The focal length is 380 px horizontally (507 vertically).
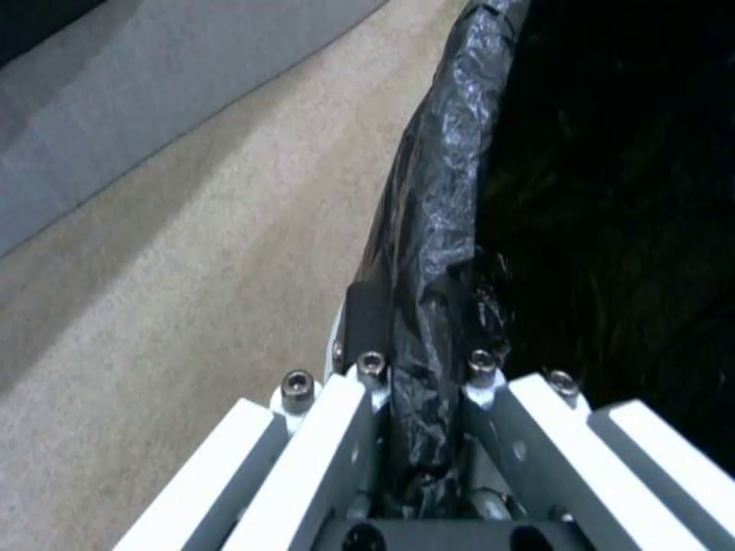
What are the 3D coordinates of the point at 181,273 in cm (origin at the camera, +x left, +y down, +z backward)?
(23.4, -0.2, -46.7)

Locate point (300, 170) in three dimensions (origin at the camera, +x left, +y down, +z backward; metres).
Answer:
(0.098, -0.118, -0.556)

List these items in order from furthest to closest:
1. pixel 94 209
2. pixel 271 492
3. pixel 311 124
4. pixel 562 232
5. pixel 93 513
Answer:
pixel 311 124, pixel 94 209, pixel 93 513, pixel 562 232, pixel 271 492

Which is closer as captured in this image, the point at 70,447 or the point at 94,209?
the point at 70,447

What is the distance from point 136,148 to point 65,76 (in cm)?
11.7

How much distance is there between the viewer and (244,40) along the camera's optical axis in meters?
0.541

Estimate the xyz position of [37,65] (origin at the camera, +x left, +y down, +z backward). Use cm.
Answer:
(32.6, -15.7, -36.6)

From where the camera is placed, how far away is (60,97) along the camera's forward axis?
397 mm

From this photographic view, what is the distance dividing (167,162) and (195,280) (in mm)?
159

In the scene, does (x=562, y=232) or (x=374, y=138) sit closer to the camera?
(x=562, y=232)

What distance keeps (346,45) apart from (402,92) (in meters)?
0.131

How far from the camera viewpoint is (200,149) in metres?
0.548

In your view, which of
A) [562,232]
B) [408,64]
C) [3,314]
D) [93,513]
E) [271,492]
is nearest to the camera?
[271,492]

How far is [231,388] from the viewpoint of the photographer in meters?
0.420

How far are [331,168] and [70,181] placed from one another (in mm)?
332

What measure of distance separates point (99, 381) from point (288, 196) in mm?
282

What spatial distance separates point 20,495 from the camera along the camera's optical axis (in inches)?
14.06

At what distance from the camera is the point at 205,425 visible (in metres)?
0.400

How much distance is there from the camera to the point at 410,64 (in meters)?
0.679

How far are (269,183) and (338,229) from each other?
0.377 feet

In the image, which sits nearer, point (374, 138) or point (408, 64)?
point (374, 138)

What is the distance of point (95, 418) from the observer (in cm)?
39.0

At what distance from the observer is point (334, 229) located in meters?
0.520
